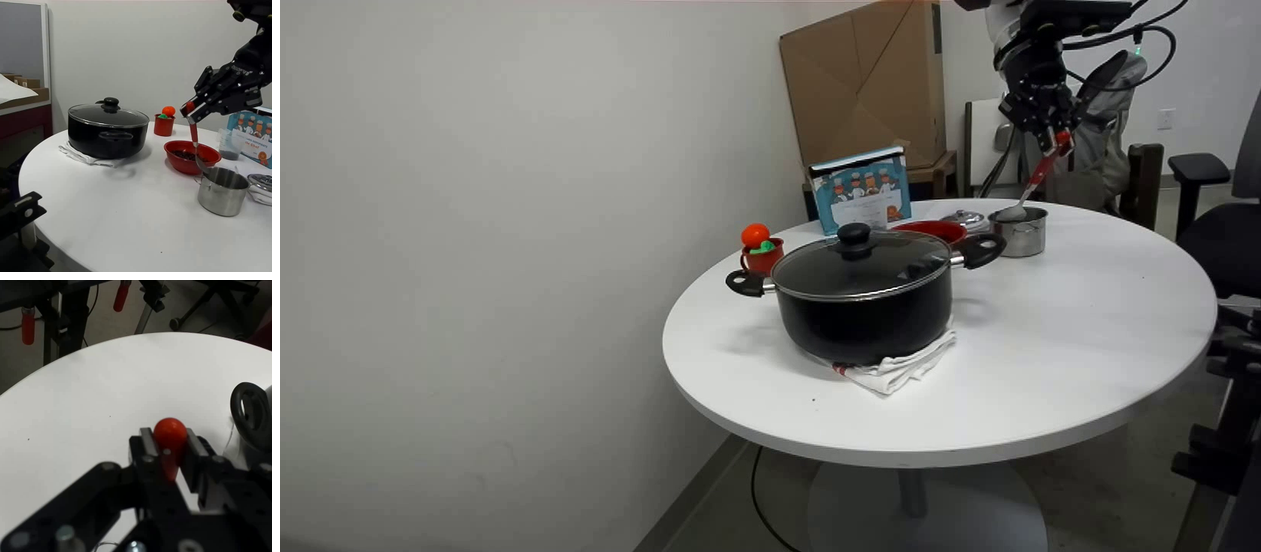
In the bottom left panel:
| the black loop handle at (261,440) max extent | 7.9cm. |
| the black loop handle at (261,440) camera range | 28.9cm. |
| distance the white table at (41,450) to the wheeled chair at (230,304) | 160.8cm. |
